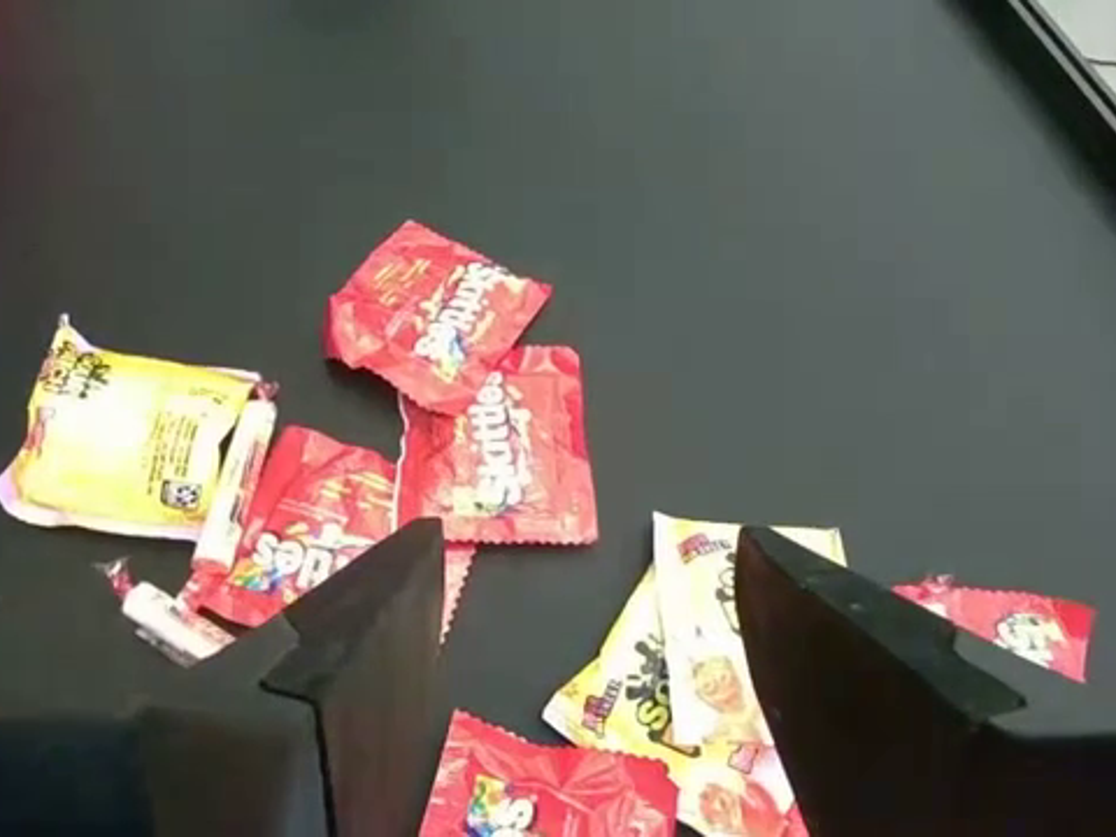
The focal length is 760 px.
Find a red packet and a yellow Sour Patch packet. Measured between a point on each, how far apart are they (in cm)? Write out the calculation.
Red packet: pixel (433, 310), depth ≈ 30.1 cm
Yellow Sour Patch packet: pixel (607, 710), depth ≈ 23.9 cm
Difference across the image ≈ 15.0 cm
Depth difference = 30.1 - 23.9 = 6.2 cm
Distance = √(difference across the image² + depth difference²) = √(15.0² + 6.2²) = 16.2 cm
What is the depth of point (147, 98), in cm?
34.5
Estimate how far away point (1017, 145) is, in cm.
40.1
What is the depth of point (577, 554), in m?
0.268
